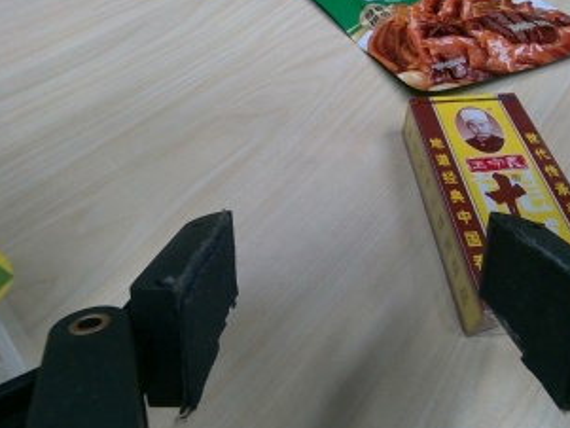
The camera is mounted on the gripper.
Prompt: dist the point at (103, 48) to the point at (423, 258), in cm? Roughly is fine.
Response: 25 centimetres

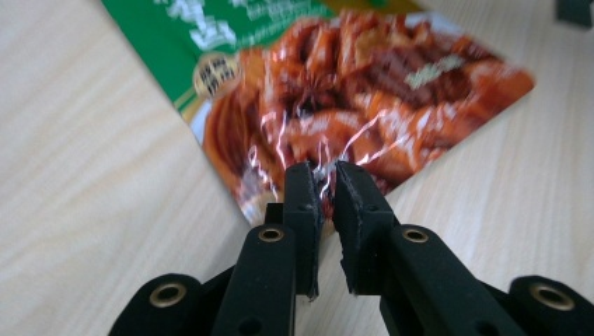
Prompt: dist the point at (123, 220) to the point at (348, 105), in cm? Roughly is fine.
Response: 10 centimetres

